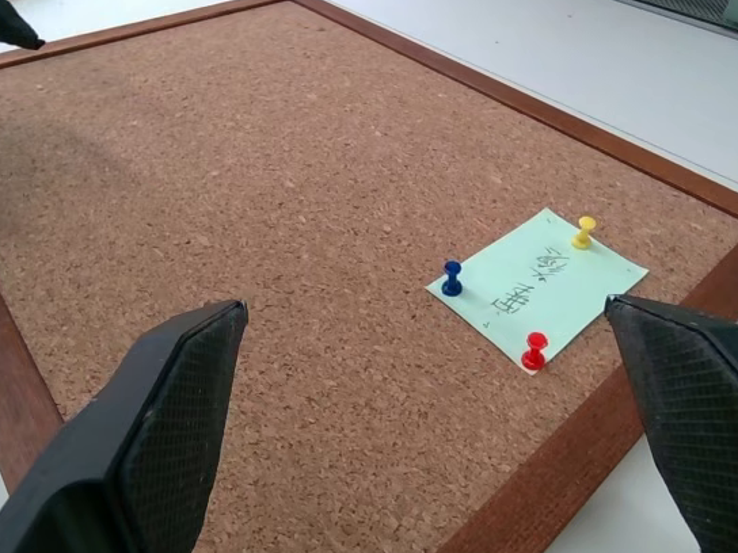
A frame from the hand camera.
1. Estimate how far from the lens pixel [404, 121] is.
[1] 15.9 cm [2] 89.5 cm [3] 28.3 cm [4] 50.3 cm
[3]
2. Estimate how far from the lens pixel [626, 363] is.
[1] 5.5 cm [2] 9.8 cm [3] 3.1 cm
[2]
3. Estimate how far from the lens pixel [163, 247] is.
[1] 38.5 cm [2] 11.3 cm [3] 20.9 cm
[3]
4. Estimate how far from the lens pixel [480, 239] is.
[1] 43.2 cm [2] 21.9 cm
[2]
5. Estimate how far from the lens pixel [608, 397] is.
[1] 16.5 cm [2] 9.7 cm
[1]
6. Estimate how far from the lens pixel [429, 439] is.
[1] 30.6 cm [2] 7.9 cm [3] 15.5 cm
[3]
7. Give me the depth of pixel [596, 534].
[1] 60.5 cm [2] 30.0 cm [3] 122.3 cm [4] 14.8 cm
[4]
